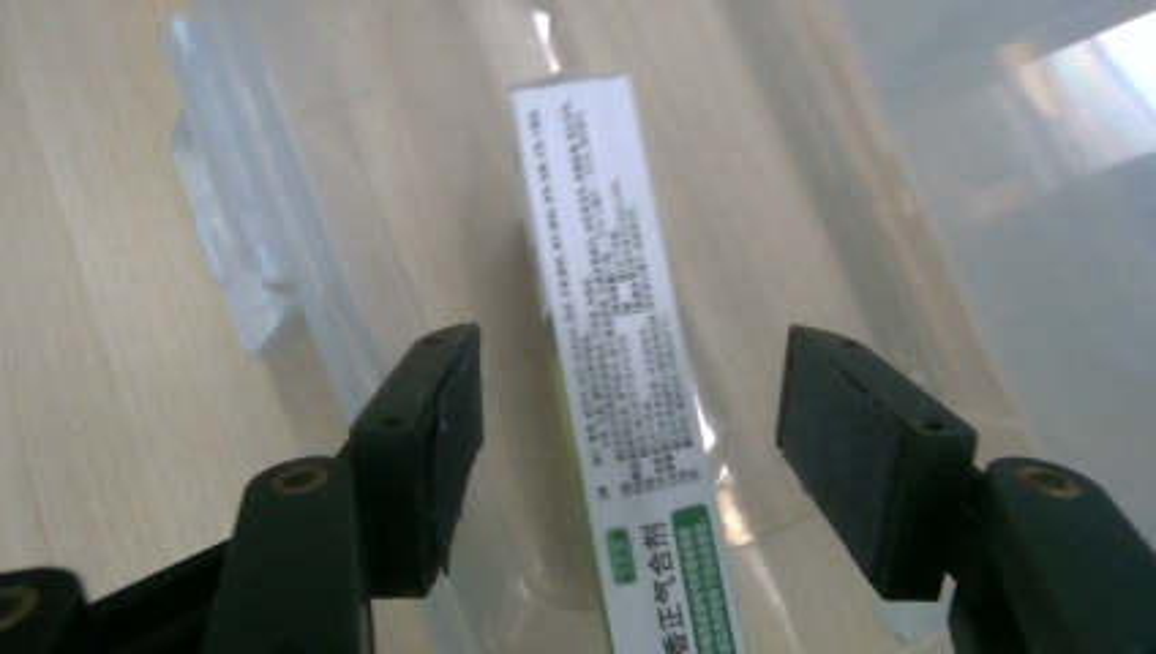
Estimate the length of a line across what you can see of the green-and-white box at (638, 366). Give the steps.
Physical size ≈ 2.6 cm
Edge pixels: (564, 381), (684, 357)
Size in pixels = √((684 - 564)² + (381 - 357)²) = 122 px
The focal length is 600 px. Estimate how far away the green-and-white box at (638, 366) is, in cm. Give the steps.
Depth = focal length × physical size / size in pixels = 600 × 2.6 / 122 = 12.8 cm
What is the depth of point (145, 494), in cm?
20.6
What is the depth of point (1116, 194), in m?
0.243
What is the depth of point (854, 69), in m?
0.240
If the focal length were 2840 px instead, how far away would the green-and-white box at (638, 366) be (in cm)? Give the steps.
Depth = focal length × physical size / size in pixels = 2840 × 2.6 / 122 = 60.5 cm
